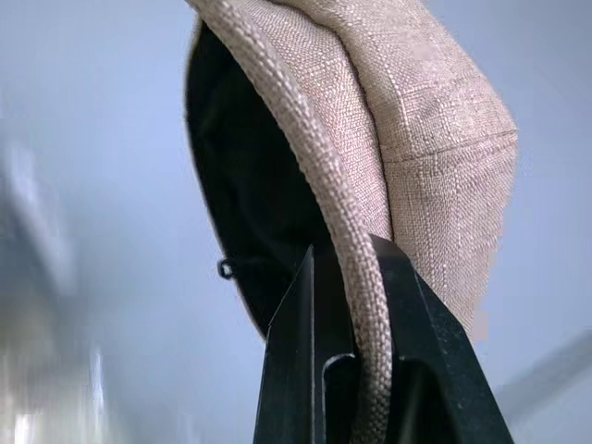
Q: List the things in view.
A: A beige fabric cap with a dark inside, black gripper fingers, and something blurred at the left.
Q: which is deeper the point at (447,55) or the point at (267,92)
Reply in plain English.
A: Of the two, the point at (447,55) and the point at (267,92), the farther is the point at (447,55).
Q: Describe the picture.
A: A black gripper holds a beige woven fabric item that looks like a cap with a dark inside, against a pale blue-grey background with a blurry area at the left.
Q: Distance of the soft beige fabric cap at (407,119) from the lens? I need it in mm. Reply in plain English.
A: The camera's distance to the soft beige fabric cap at (407,119) comes out to 92 millimetres.
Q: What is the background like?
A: A plain, pale blue-grey surface
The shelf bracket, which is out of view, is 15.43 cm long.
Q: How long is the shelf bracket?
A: 15.43 cm
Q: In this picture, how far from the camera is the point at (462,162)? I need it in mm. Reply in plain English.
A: The camera is separated from the point at (462,162) by 95 millimetres.
